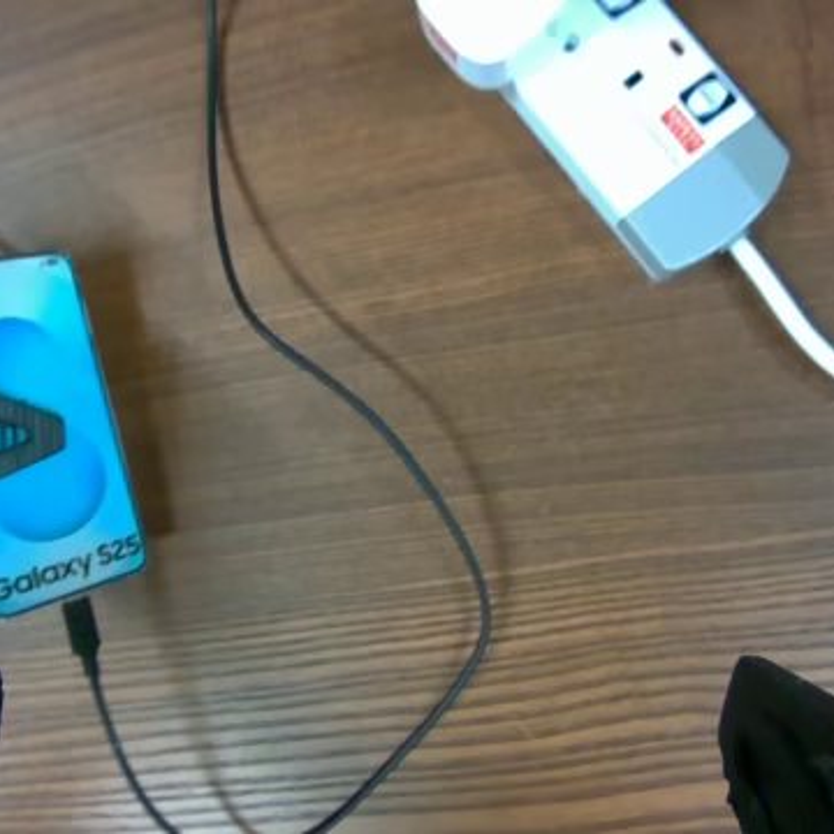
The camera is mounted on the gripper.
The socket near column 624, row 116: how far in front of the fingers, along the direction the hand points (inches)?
9.5 in in the pointing direction.
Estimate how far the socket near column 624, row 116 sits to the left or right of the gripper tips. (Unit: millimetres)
That's 100 mm right.
